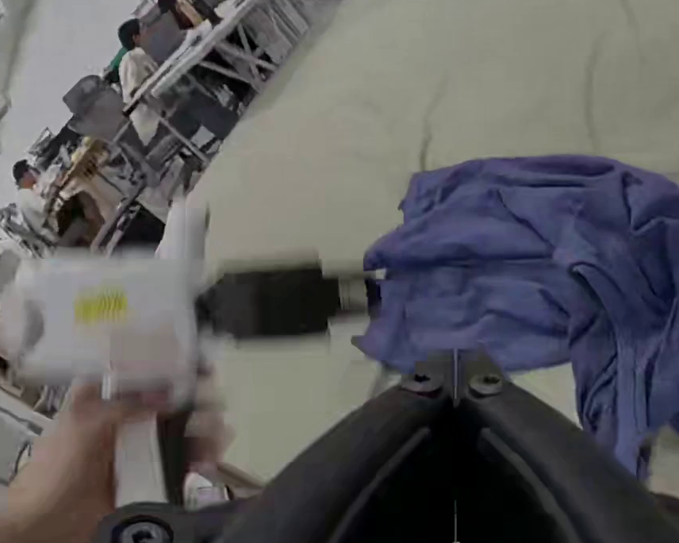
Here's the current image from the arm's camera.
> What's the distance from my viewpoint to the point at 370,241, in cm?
Roughly 56.6 centimetres.
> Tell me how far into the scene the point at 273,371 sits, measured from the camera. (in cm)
Close to 56.8 centimetres.
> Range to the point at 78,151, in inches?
It's about 141.8 inches away.
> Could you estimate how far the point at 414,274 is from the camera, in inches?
Somewhere near 18.5 inches.
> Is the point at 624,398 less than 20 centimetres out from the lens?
no
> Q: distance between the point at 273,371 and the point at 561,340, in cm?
Best guess: 35.9 centimetres.
